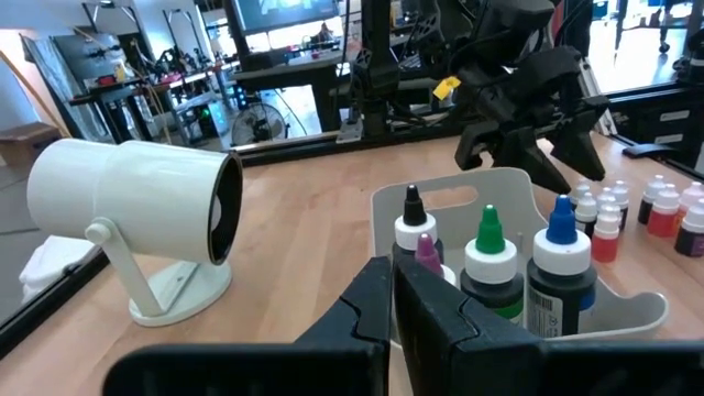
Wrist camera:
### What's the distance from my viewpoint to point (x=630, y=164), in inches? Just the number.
18.3

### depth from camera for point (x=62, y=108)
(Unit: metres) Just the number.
4.156

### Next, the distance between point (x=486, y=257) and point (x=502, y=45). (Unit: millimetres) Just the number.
296

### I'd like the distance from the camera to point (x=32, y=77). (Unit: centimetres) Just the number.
411.2

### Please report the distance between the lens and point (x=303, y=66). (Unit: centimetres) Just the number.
113.2

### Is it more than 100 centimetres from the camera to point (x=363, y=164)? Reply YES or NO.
NO

